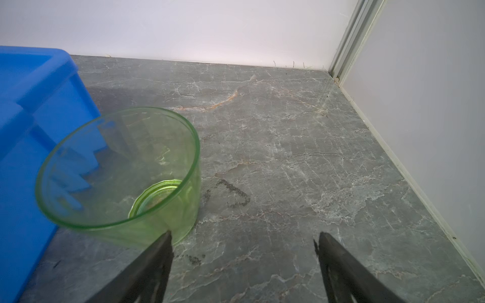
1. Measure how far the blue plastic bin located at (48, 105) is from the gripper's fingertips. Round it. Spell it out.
Seventeen centimetres.
